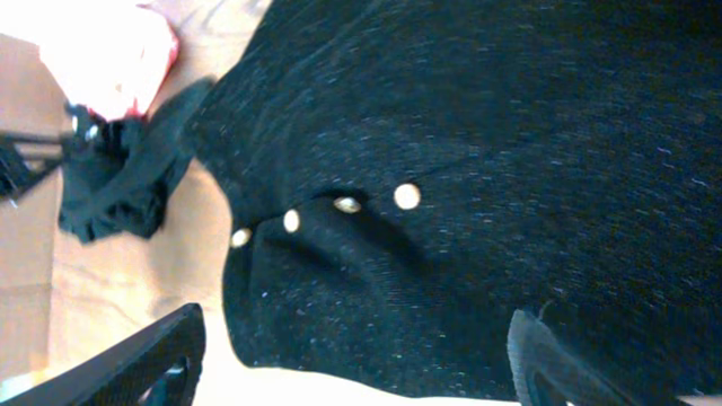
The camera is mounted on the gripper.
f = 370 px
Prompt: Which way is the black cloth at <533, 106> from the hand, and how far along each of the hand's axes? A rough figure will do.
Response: Right 138 mm, up 19 mm, forward 224 mm

